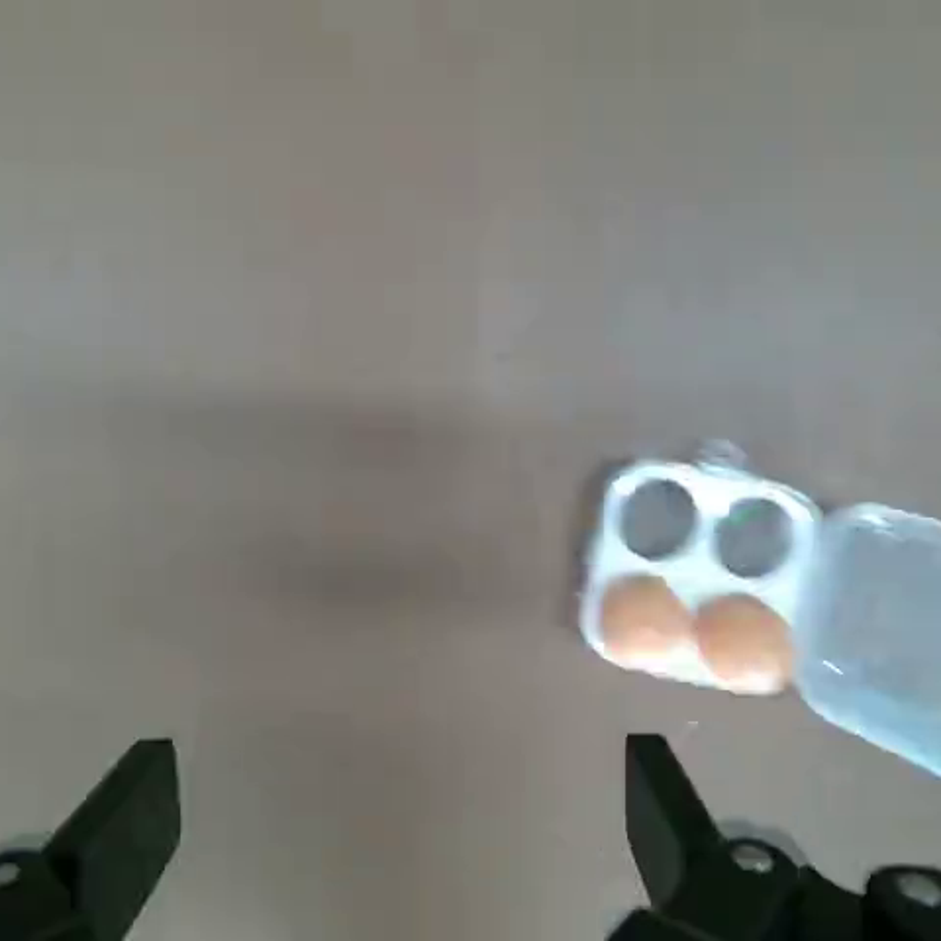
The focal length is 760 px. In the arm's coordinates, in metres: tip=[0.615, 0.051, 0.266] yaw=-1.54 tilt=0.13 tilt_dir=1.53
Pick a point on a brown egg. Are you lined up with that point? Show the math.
Brown egg: pixel (645, 622)
Where the gripper would land: (497, 523)
Gap right in the picture: about 0.074 m
Gap up in the picture: about -0.039 m
Picture right, in the arm's axes = (cos(yaw), sin(yaw)) = (cos(-1.54), sin(-1.54)) = (0.031, -1.000)
Picture up, in the arm's axes = (-sin(yaw), cos(yaw)) = (1.000, 0.031)
Move = gap right * picture right + gap up * picture up = 0.074 * (0.031, -1.000) + (-0.039) * (1.000, 0.031) = (-0.037, -0.075) m
Goal = tip + move = (0.615, 0.051) + (-0.037, -0.075) = (0.578, -0.024) m
Distance to move = sqrt((-0.037)^2 + (-0.075)^2) = 0.084 m
Lined up (within 0.02 m)? 0.084 >= 0.02, so no
